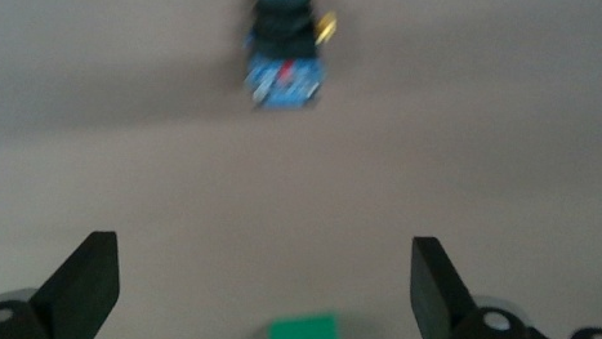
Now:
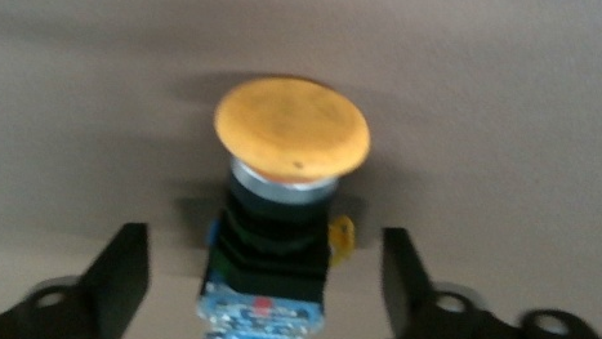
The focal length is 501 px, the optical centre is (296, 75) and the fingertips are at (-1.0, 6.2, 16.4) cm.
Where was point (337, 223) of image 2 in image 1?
[324, 21]
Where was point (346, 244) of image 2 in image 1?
[331, 31]
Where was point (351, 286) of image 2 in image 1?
[341, 74]
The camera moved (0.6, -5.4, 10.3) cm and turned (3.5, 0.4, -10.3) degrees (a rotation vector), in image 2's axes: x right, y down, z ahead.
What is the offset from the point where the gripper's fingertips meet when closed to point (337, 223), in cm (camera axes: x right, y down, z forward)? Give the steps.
Same point in image 1: (324, 21)
Lens distortion: small
With the camera's turn undone = (324, 21) rotated by (-3.5, -0.4, 10.3) degrees = (327, 57)
Parallax in y = 57 - 223 = -166 px
Pixels from centre = 57 - 75 = -18 px
Depth = (focal length * move down - pixels from centre * move ahead) / parallax = (501 * (-5.4) - (-18) * 10.3) / (-166) = (-2705.4 - (-185.4)) / (-166) = -2520 / (-166) = 15.2 cm
Right of the camera = (x - centre x) * depth / focal length = (337 - 296) * 15.2 / 501 = 1.2 cm
Down from the camera = (y - centre y) * depth / focal length = (223 - 75) * 15.2 / 501 = 4.5 cm
From the fingertips = (right, down, depth) - fingertips = (1.2, 4.5, 15.2) - (-1.0, 6.2, 16.4) = (2.2, -1.7, -1.2) cm
Between the fingers? maybe
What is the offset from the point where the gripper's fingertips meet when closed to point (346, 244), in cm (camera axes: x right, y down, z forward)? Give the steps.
Same point in image 1: (331, 31)
Lens distortion: small
With the camera's turn undone = (331, 31) rotated by (-3.5, -0.4, 10.3) degrees = (332, 68)
Parallax in y = 68 - 244 = -176 px
Pixels from centre = 68 - 75 = -7 px
Depth = (focal length * move down - pixels from centre * move ahead) / parallax = (501 * (-5.4) - (-7) * 10.3) / (-176) = (-2705.4 - (-72.1)) / (-176) = -2633.3 / (-176) = 15.0 cm
Right of the camera = (x - centre x) * depth / focal length = (346 - 296) * 15.0 / 501 = 1.5 cm
Down from the camera = (y - centre y) * depth / focal length = (244 - 75) * 15.0 / 501 = 5.1 cm
From the fingertips = (right, down, depth) - fingertips = (1.5, 5.1, 15.0) - (-1.0, 6.2, 16.4) = (2.5, -1.1, -1.4) cm
Between the fingers? maybe
